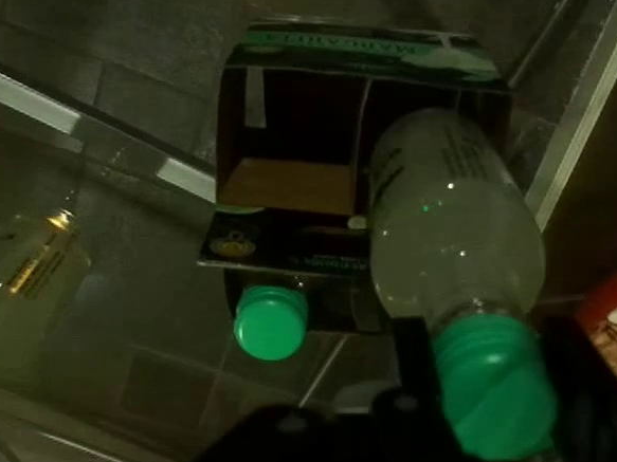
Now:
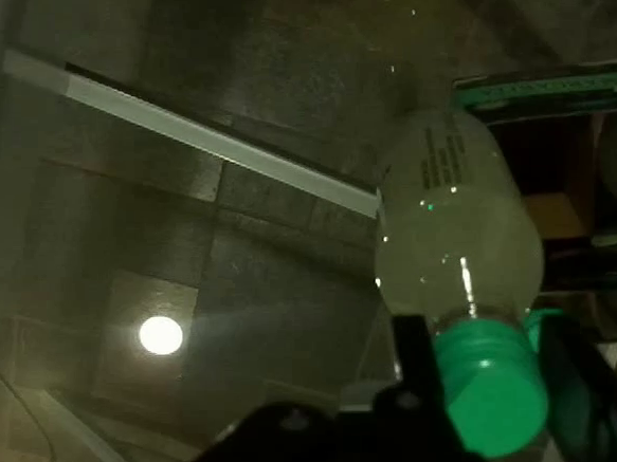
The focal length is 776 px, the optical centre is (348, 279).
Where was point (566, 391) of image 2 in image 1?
on the gripper
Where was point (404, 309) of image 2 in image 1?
on the gripper
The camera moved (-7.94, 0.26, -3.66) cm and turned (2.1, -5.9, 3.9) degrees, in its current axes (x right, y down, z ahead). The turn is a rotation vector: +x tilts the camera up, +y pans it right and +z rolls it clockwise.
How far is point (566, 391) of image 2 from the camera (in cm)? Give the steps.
In image 1: it moves with the camera, so can't triangulate
Depth ≈ 15.2 cm
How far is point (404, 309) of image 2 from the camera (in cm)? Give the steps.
In image 1: it moves with the camera, so can't triangulate
Depth ≈ 21.4 cm
